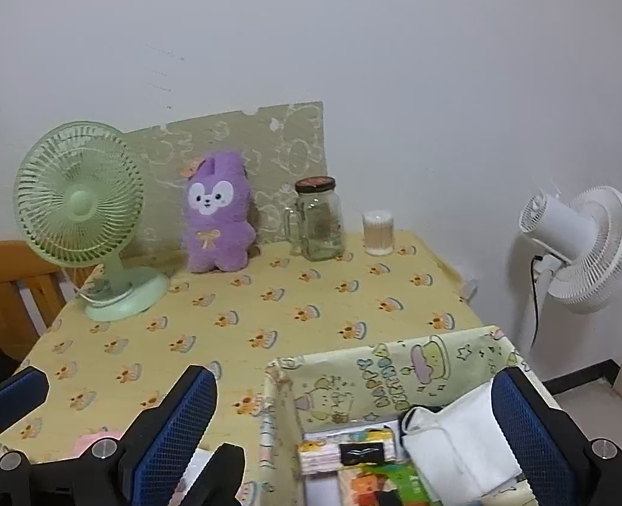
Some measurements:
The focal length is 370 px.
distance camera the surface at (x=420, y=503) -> Approx. 8.3 in.
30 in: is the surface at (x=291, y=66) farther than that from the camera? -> No.
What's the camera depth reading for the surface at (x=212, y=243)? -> Approx. 25.9 in.
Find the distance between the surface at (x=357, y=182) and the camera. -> Approx. 29.5 in.
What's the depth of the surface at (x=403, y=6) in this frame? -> Approx. 23.8 in.
